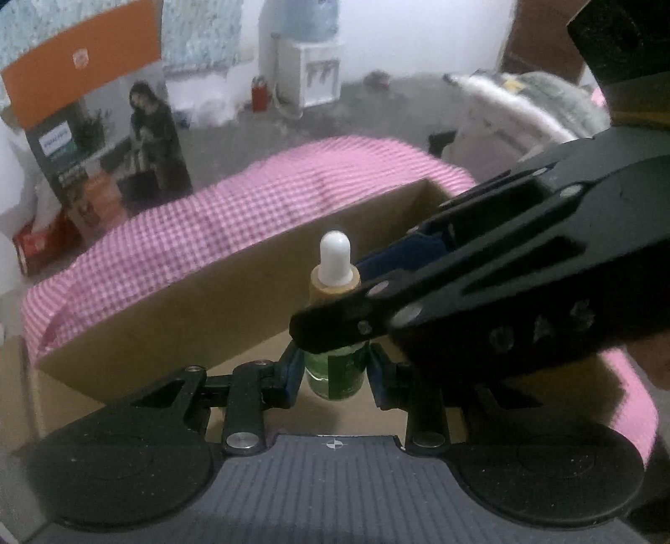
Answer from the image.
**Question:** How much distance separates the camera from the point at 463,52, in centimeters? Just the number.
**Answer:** 183.7

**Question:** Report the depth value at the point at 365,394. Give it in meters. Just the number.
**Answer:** 0.230

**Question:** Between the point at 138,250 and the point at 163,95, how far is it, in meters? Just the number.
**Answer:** 0.688

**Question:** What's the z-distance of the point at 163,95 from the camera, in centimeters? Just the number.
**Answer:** 66.3

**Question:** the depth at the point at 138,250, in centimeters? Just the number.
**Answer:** 25.5

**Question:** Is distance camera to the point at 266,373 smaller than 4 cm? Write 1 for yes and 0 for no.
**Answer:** 0

